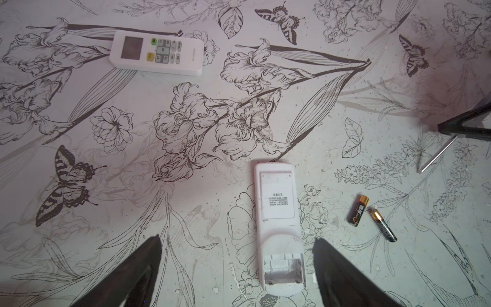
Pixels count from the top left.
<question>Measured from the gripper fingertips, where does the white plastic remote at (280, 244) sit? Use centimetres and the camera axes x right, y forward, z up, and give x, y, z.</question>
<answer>[5.5, 11.3, -5.6]</answer>
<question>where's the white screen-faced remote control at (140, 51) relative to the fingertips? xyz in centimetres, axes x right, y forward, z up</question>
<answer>[-13.9, 16.0, 18.6]</answer>
